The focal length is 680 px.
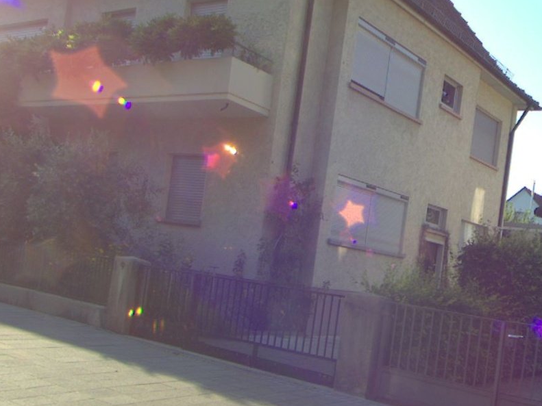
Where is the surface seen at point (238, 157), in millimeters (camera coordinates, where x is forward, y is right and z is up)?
(13615, -571, 821)

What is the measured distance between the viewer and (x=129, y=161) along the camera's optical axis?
1594 centimetres

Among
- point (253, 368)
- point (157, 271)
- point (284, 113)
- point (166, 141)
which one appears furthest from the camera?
point (166, 141)

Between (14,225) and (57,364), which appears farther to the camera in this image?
(14,225)

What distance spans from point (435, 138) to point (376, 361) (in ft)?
33.0

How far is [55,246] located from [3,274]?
1281mm

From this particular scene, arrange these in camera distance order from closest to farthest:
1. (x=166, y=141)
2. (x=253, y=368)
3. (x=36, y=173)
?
(x=253, y=368) → (x=36, y=173) → (x=166, y=141)

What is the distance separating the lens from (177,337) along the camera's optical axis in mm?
9752

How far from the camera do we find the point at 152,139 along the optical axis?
15467mm

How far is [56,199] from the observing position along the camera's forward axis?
41.4 feet

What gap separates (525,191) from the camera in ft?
221

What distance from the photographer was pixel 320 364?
960cm

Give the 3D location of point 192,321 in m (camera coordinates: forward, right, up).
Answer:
(9.62, -1.04, -1.57)

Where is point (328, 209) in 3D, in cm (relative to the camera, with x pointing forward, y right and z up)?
(1358, 115, -13)

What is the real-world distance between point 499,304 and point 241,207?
232 inches

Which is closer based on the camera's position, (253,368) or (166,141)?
(253,368)

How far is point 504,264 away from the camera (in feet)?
30.2

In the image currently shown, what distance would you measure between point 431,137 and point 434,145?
24 centimetres

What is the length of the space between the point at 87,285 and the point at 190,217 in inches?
118

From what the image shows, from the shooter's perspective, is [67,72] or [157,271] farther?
[67,72]

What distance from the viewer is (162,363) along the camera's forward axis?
8.29m

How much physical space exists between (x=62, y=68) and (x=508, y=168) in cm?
1246

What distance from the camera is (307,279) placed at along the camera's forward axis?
13.4 m
